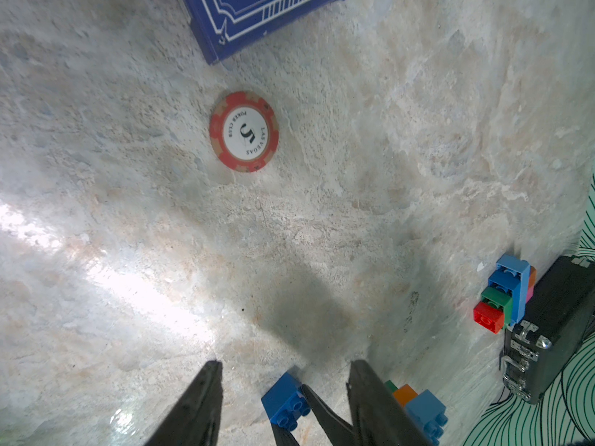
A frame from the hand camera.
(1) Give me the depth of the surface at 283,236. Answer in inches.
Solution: 6.9 in
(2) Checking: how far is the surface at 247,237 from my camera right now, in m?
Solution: 0.162 m
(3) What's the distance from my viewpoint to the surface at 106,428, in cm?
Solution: 15.1 cm
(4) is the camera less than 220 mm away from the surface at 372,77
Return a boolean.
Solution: true
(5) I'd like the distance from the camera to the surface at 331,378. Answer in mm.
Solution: 263 mm
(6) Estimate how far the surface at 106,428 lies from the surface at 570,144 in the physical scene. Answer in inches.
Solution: 23.8 in
